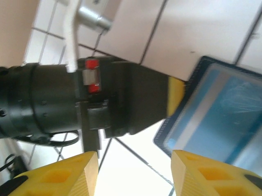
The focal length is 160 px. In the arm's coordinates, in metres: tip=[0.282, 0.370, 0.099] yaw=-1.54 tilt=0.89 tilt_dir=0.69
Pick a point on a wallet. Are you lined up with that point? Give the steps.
Wallet: pixel (221, 118)
Spot straight below the gripper: (183, 147)
Error right in the image ≈ 0.036 m
Error up in the image ≈ 0.025 m
Image right, in the arm's axes = (cos(yaw), sin(yaw)) = (cos(-1.54), sin(-1.54)) = (0.031, -1.000)
Image up, in the arm's axes = (-sin(yaw), cos(yaw)) = (1.000, 0.031)
Move = error right · image right + error up · image up = 0.036 · (0.031, -1.000) + 0.025 · (1.000, 0.031) = (0.026, -0.035) m
New position = tip + move = (0.282, 0.370) + (0.026, -0.035) = (0.308, 0.335) m
Distance to move = √(0.026² + (-0.035)²) = 0.044 m
Lined up (within 0.02 m)? 0.044 ≥ 0.02, so no
